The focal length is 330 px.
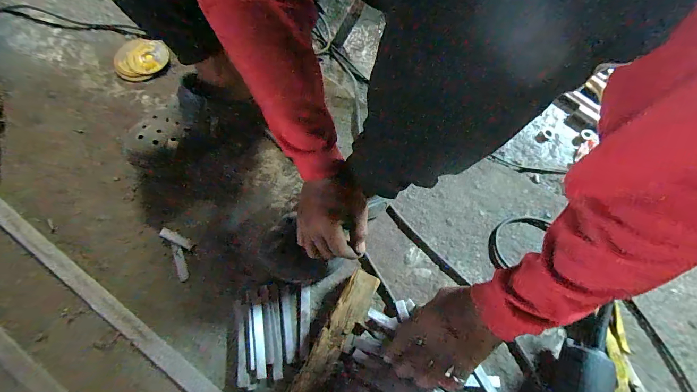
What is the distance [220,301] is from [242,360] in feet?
0.279

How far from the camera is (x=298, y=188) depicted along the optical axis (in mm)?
523

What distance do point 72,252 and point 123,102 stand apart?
250 millimetres

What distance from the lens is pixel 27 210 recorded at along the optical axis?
47.2cm

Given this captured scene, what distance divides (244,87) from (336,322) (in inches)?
14.50

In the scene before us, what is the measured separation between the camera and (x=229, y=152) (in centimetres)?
50.7

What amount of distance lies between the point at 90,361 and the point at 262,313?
0.218 metres

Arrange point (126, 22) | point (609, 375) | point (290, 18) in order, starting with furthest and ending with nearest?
point (126, 22) → point (609, 375) → point (290, 18)

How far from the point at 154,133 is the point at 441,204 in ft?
1.485

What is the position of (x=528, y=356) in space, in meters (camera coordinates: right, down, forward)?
(0.249, 0.221, 0.450)

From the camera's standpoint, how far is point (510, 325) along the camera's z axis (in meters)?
0.349

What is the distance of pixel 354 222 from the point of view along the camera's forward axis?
397 mm

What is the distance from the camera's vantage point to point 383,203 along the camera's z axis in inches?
18.51

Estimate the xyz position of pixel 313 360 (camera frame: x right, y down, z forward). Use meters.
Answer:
(-0.044, 0.205, 0.404)

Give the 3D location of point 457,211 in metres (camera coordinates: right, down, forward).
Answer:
(0.179, 0.025, 0.533)

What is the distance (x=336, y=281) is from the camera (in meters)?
0.470

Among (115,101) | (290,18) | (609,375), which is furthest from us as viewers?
(115,101)

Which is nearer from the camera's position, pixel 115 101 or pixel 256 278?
pixel 256 278

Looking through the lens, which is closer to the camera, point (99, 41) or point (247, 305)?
point (247, 305)

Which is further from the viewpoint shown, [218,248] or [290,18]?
[218,248]

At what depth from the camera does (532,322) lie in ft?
1.104

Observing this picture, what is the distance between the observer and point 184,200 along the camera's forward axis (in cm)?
48.0

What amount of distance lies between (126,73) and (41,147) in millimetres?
182
